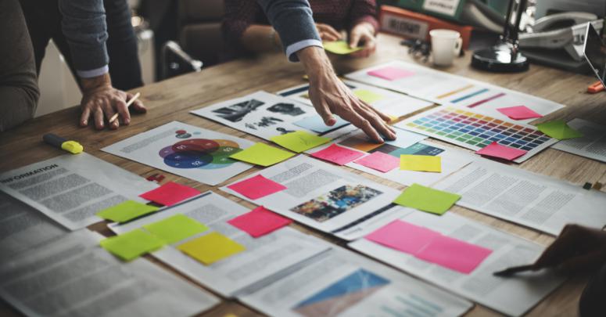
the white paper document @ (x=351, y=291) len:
31 centimeters
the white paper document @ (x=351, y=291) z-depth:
129 centimeters
